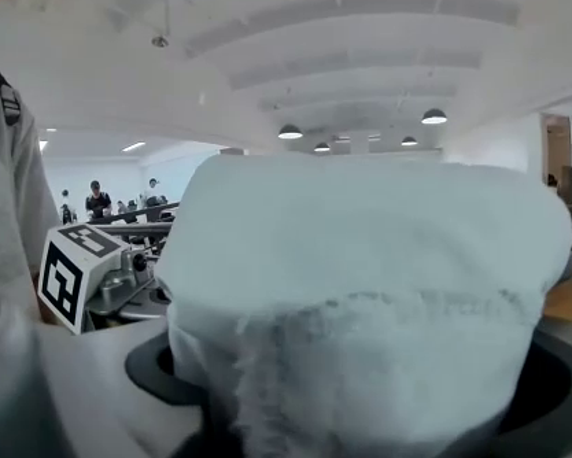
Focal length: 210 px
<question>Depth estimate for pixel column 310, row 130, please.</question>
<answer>Approximately 6.81 meters.</answer>
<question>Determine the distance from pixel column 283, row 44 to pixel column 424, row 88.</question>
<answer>Around 3.64 meters.</answer>
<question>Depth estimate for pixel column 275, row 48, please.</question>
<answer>It's 3.29 meters away.</answer>
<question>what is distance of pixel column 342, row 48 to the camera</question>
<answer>About 3.09 meters from the camera.</answer>
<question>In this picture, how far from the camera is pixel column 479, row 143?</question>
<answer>3.28 meters.</answer>
